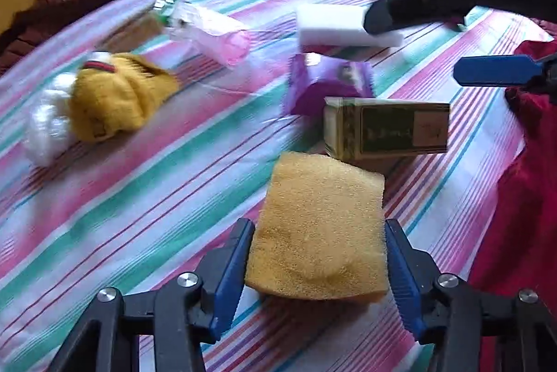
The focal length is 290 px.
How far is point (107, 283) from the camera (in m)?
0.110
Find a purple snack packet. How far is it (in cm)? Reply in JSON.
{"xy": [316, 76], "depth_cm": 17.4}
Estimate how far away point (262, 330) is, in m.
0.112
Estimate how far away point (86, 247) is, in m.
0.118
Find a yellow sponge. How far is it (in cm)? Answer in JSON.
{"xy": [319, 238], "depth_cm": 11.0}
